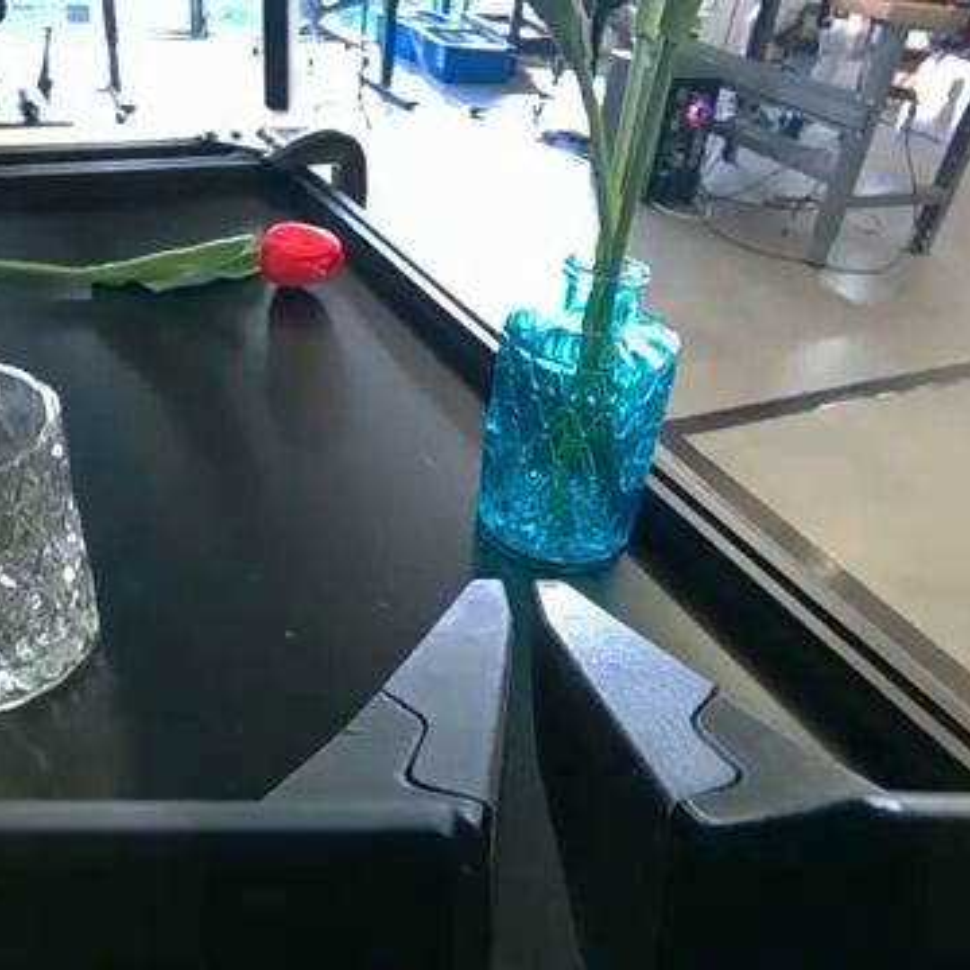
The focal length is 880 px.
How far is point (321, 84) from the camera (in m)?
4.246
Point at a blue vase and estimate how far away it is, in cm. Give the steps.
Pixel: (580, 389)
Opposite edges: (495, 389), (659, 430)
Span in pixels = √((659 - 495)² + (430 - 389)²) = 169 px
Real span ≈ 6.0 cm
Distance from the camera = focal length · real span / span in pixels = 880 · 6.0 / 169 = 31.2 cm
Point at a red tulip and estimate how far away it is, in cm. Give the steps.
Pixel: (300, 246)
Opposite edges: (262, 253), (343, 253)
Span in pixels = 343 - 262 = 81 px
Real span ≈ 4.5 cm
Distance from the camera = focal length · real span / span in pixels = 880 · 4.5 / 81 = 48.9 cm
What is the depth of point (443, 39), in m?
4.430
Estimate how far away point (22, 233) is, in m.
0.541
